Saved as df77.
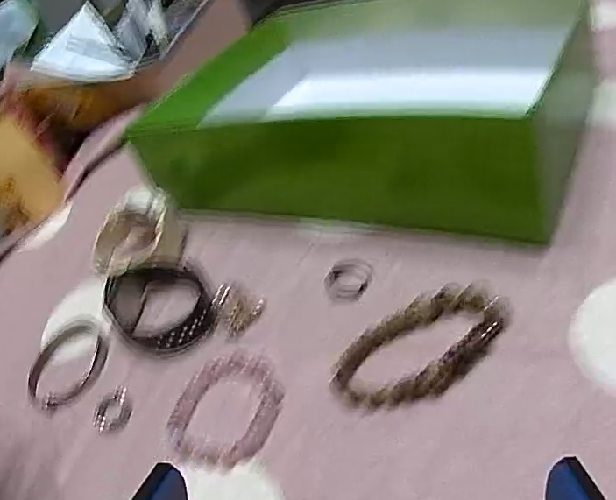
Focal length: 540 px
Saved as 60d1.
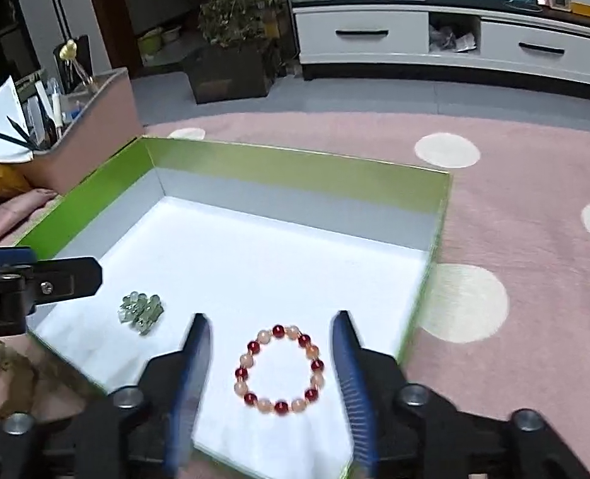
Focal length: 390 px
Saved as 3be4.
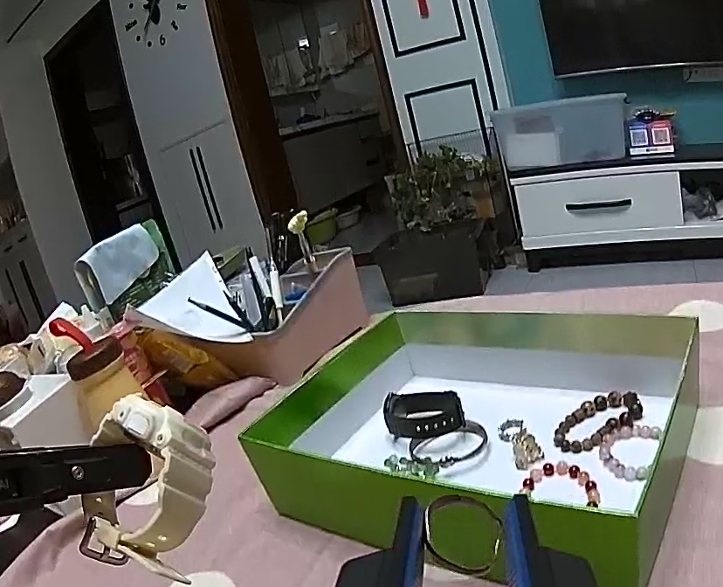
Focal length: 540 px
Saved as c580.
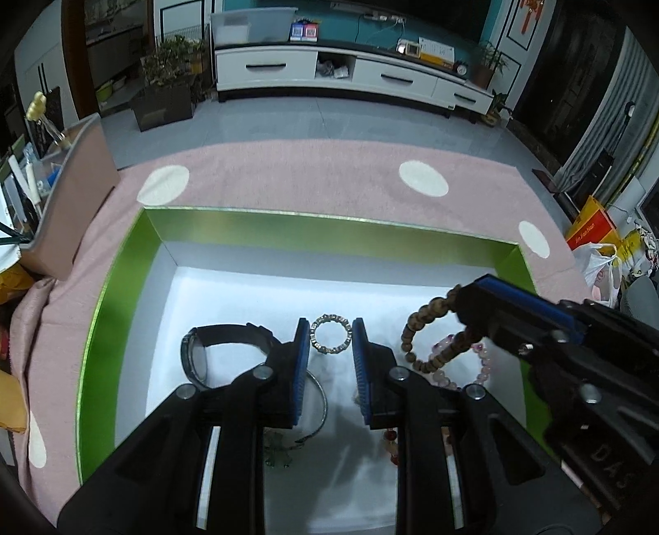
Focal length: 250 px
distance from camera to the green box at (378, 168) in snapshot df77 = 259 mm
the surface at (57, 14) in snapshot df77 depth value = 2773 mm
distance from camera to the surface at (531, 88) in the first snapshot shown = 357 mm
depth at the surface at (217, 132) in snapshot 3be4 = 2840 mm
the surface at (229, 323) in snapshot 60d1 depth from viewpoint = 260 mm
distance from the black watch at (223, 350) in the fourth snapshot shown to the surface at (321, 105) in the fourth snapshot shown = 1578 mm
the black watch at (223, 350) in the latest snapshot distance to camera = 160 mm
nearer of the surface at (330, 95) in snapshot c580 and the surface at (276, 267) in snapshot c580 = The surface at (276, 267) in snapshot c580
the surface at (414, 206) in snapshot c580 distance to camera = 273 mm
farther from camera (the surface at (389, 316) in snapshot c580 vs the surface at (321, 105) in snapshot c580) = The surface at (321, 105) in snapshot c580
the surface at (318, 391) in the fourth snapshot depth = 154 mm
